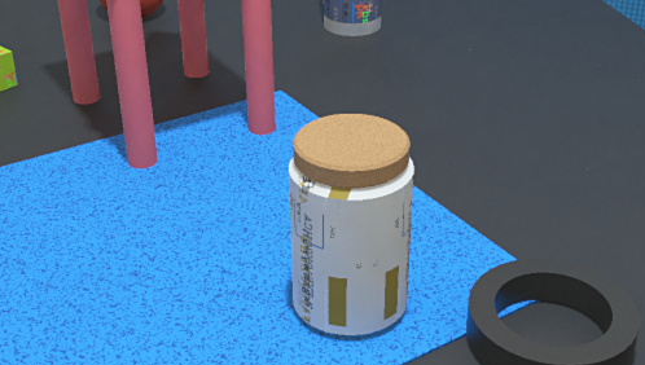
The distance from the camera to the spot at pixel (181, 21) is 93.9 centimeters.
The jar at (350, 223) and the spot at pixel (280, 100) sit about 37.4 centimeters from each other.
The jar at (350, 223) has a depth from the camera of 56.7 centimeters.
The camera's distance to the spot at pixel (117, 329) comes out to 63.0 centimeters.
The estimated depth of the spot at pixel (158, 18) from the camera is 111.3 centimeters.
